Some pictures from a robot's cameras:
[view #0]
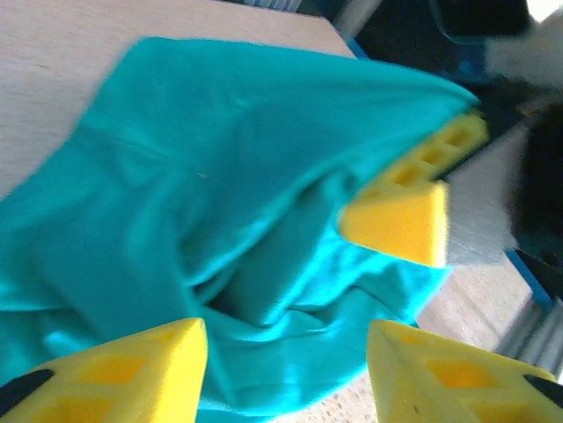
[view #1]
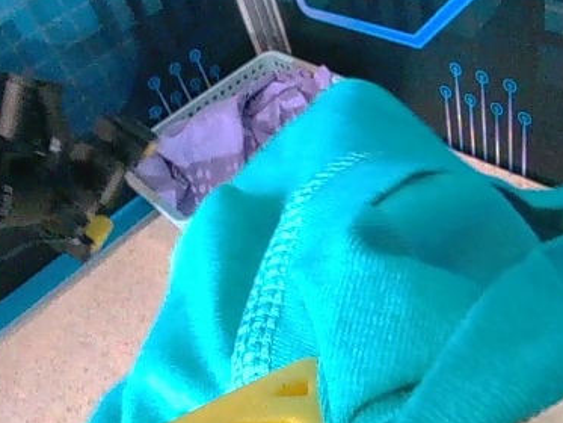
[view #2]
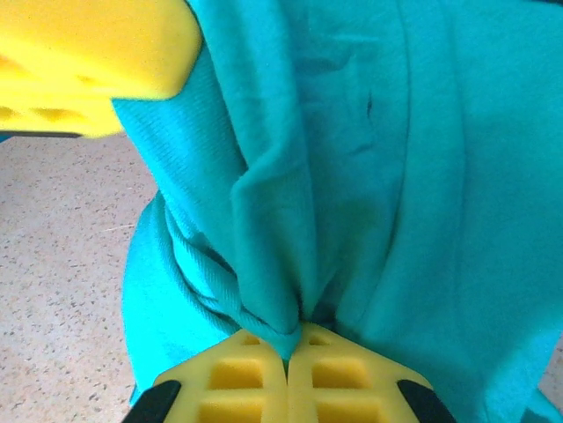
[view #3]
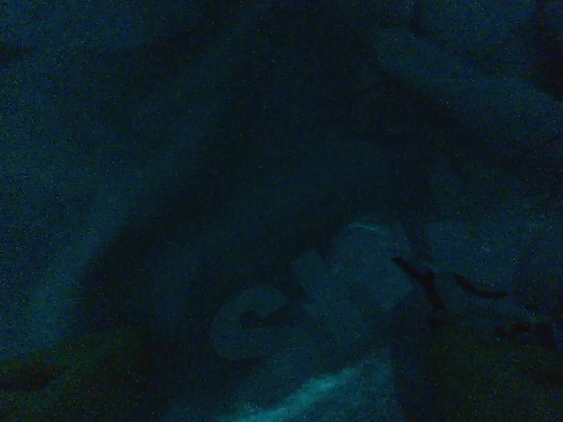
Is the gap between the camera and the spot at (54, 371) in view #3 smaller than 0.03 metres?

no

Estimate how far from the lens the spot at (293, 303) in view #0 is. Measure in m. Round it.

0.16 metres

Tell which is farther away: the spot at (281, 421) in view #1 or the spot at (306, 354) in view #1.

the spot at (306, 354) in view #1

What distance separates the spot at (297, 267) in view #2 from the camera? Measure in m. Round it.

0.08 metres

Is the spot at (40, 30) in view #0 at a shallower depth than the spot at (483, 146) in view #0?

no

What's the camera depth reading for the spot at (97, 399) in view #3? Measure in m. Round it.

0.07 metres

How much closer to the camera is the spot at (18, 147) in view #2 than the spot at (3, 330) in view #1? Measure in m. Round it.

0.33 metres

